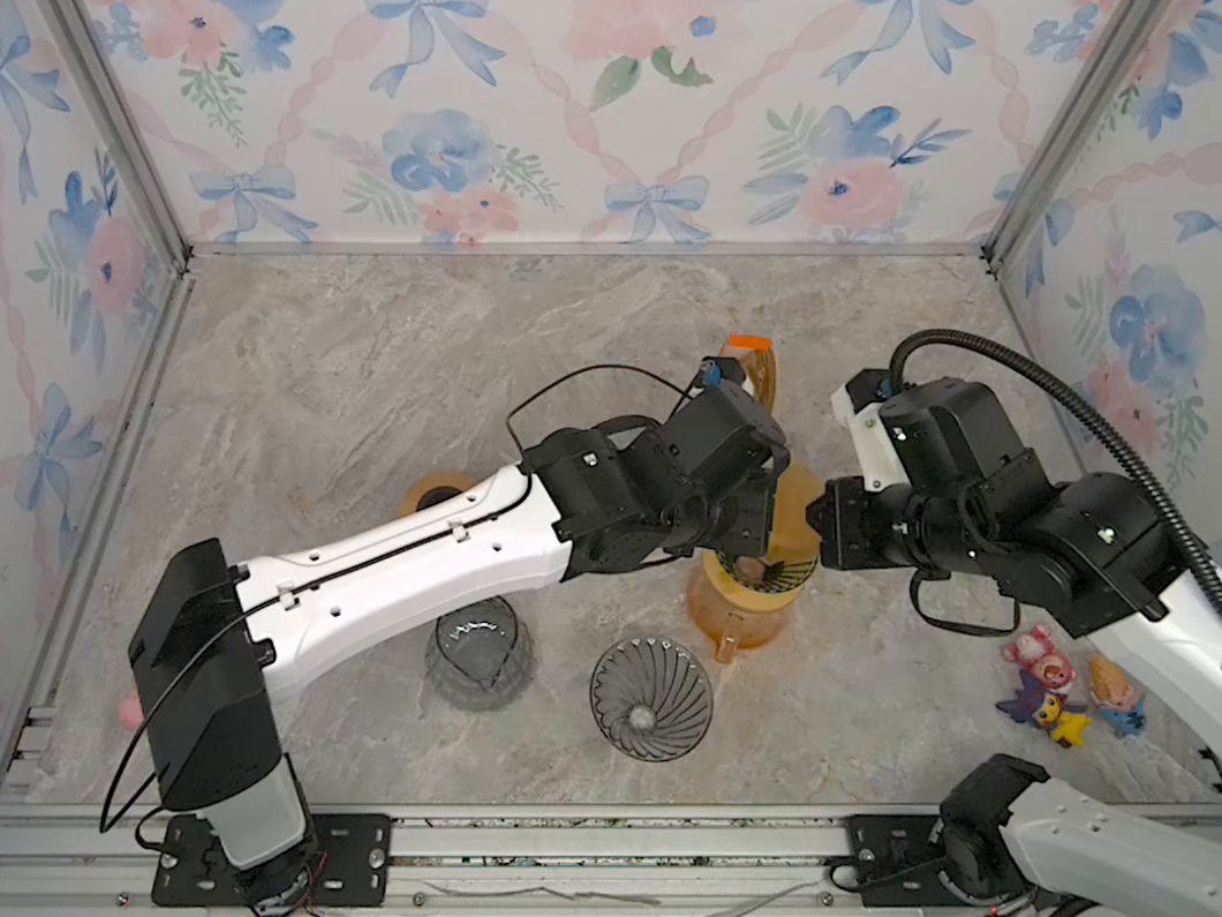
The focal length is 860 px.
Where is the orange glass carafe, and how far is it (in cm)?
(732, 616), 83.4 cm
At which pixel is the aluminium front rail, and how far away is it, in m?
(445, 896), 0.743 m
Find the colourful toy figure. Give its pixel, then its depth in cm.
(1040, 700), 82.3 cm
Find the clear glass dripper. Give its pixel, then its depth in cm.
(655, 701), 82.3 cm
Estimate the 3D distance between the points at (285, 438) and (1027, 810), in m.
0.817
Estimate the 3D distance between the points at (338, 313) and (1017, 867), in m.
0.932
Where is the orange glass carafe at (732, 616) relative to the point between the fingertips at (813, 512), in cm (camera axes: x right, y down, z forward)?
-4.6, 12.1, 10.1
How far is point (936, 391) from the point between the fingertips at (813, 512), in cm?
20.7
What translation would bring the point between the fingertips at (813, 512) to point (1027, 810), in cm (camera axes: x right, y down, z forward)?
12.8, 20.0, -9.7
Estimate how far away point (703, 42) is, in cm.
104.0
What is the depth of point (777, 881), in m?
0.754
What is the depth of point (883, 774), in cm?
80.9
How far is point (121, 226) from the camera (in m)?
1.149
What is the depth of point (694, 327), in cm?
116.4
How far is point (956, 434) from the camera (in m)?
0.523
